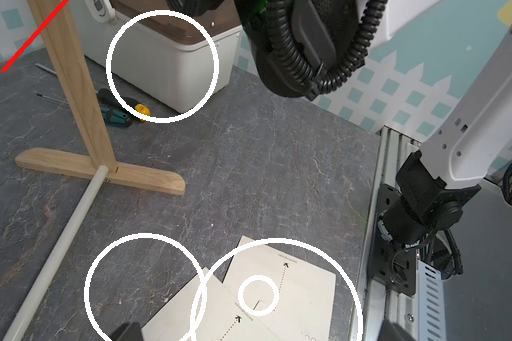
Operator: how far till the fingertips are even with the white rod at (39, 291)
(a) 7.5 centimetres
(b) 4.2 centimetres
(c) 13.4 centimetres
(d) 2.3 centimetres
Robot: c
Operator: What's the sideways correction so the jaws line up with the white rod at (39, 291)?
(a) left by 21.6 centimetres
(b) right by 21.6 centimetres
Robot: a
